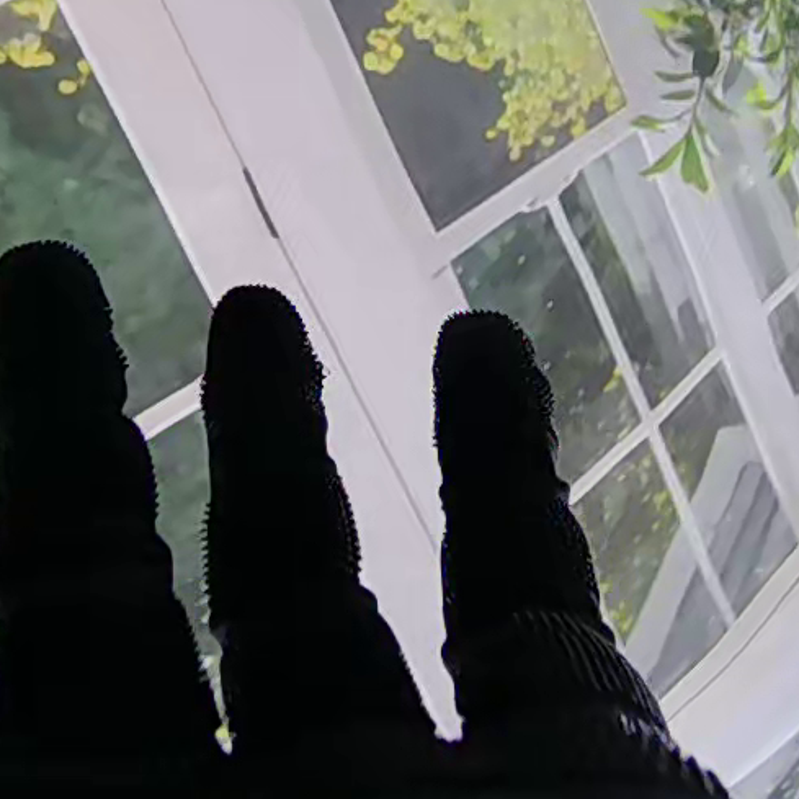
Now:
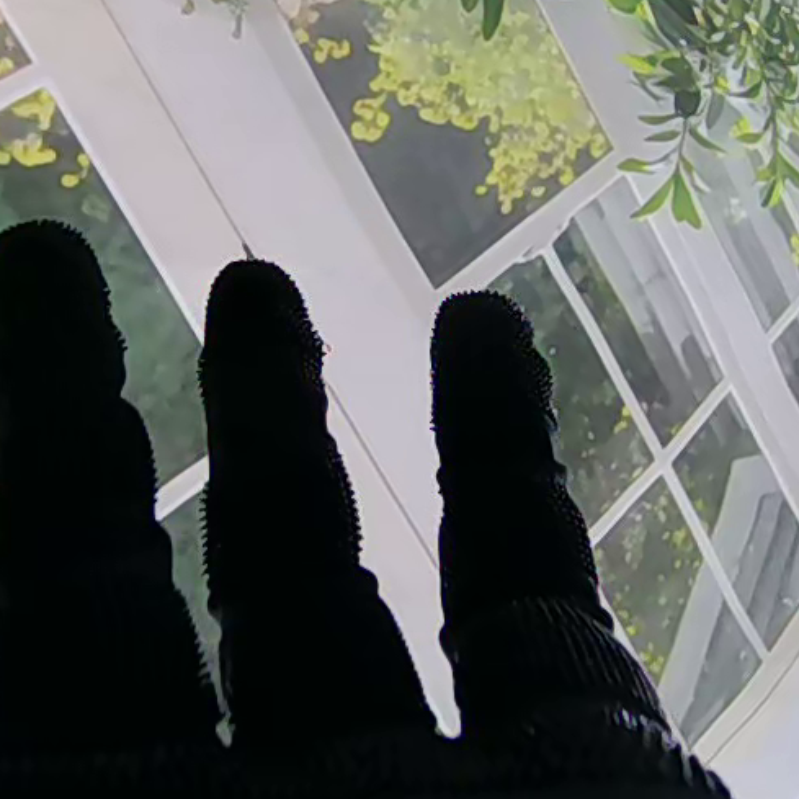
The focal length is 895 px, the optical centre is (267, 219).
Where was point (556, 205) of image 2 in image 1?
[565, 156]
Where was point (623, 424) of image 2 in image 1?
[614, 383]
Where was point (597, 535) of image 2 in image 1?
[578, 491]
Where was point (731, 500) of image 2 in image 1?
[712, 468]
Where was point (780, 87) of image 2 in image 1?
[798, 56]
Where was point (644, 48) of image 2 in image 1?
[667, 2]
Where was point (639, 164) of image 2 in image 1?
[652, 121]
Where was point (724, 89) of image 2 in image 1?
[744, 52]
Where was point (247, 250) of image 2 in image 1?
[248, 178]
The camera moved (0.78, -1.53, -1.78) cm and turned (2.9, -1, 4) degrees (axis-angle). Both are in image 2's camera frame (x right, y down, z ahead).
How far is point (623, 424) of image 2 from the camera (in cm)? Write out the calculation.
In image 1: (614, 383)
Lens distortion: small
Corrected for the turn = (614, 383) rotated by (-2.9, 1, -4) degrees = (648, 406)
Shift in x = 648 − 623 = 25 px
Pixels from centre = 648 − 267 = 381 px
Depth = (focal length × move right − pixels from centre × move ahead) ÷ shift = (895 × 0.78 − 381 × (-1.78)) ÷ 25 = (698.1 − (-678.18)) ÷ 25 = 1376.28 ÷ 25 = 55.1 cm
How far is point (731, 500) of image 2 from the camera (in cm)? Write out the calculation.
In image 1: (712, 468)
Lens distortion: small
Corrected for the turn = (712, 468) rotated by (-2.9, 1, -4) degrees = (757, 487)
Shift in x = 757 − 731 = 26 px
Pixels from centre = 757 − 267 = 490 px
Depth = (focal length × move right − pixels from centre × move ahead) ÷ shift = (895 × 0.78 − 490 × (-1.78)) ÷ 26 = (698.1 − (-872.2)) ÷ 26 = 1570.3 ÷ 26 = 60.4 cm
